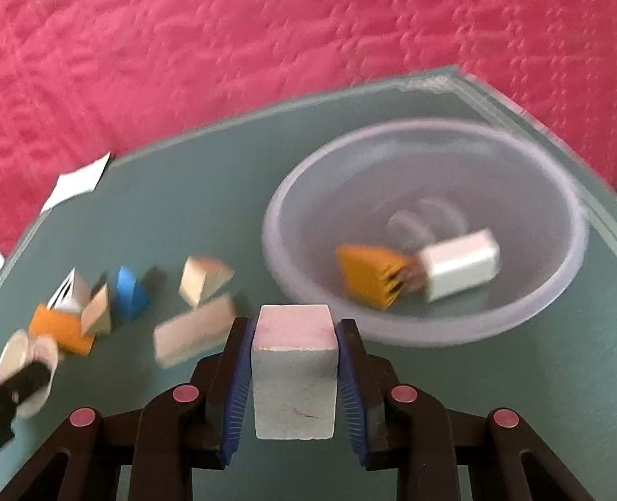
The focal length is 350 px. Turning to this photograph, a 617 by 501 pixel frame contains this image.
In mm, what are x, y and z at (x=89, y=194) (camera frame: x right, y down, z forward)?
(-355, -89, 476)

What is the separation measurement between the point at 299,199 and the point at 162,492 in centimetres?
23.8

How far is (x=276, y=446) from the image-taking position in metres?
0.16

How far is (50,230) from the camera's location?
427mm

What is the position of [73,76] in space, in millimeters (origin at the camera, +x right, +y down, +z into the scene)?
(-423, -313, 458)

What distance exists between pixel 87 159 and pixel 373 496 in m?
0.70

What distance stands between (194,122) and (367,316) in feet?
1.65

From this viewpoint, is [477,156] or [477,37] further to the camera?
[477,37]

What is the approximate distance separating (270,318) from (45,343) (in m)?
0.18

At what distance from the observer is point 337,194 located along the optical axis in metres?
0.29

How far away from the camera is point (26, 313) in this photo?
0.951ft

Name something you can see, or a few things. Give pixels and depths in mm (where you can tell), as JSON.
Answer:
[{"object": "green worktop", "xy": [544, 419], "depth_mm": 129}, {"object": "white block", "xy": [460, 263], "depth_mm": 179}, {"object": "clear bowl", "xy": [566, 262]}, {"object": "pale block", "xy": [294, 377], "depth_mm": 109}, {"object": "orange wedge", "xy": [367, 276], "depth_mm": 188}]

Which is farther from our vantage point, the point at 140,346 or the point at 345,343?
the point at 140,346

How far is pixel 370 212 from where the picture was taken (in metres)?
0.27

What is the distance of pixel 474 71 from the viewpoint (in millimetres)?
481

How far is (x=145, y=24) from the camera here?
0.42m

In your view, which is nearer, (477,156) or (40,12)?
(477,156)

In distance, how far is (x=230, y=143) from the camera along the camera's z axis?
448 mm
